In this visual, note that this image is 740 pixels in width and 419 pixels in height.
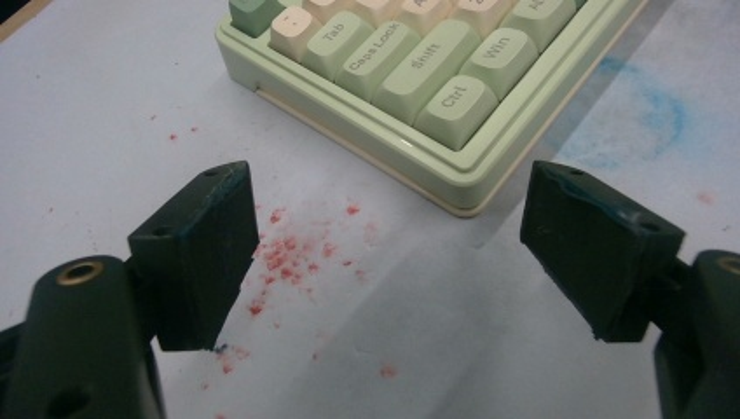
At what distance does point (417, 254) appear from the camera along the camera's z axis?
0.130m

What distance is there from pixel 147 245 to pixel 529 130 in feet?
0.368

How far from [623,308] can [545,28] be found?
9.4 cm

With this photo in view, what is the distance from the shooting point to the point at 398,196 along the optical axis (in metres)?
0.141

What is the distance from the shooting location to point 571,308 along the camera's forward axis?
110 mm

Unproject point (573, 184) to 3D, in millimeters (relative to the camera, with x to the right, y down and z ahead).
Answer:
(47, -6, 87)

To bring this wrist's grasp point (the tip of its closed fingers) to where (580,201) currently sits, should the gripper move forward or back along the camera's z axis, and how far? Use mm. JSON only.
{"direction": "back", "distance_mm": 25}

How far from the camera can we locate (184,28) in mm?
232

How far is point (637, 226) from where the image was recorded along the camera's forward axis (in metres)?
0.071

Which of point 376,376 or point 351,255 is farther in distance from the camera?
point 351,255

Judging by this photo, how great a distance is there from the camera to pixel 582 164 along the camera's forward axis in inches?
5.03

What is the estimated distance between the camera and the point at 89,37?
0.259 metres

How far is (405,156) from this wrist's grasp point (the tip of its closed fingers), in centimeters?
2.2

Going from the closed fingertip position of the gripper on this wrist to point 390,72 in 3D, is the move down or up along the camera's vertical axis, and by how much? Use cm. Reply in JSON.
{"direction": "up", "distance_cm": 4.4}

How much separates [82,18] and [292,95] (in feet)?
0.761

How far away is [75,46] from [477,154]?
291 millimetres

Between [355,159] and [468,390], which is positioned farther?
[355,159]

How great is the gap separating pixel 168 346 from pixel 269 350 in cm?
5.5

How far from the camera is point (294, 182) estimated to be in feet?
0.514

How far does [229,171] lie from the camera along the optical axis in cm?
9.7

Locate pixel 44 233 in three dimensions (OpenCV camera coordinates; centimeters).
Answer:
(-15.8, 1.1, 18.3)

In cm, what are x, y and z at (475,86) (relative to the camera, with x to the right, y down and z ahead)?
(3.3, -3.9, 11.8)

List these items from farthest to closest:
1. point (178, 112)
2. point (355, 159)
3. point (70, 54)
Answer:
point (70, 54) → point (178, 112) → point (355, 159)

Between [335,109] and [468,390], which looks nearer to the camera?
[468,390]

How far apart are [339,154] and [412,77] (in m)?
0.047

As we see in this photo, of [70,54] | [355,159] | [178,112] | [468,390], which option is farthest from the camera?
[70,54]

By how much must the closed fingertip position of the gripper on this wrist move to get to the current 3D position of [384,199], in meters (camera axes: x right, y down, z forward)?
(0.001, 0.001, 0.034)
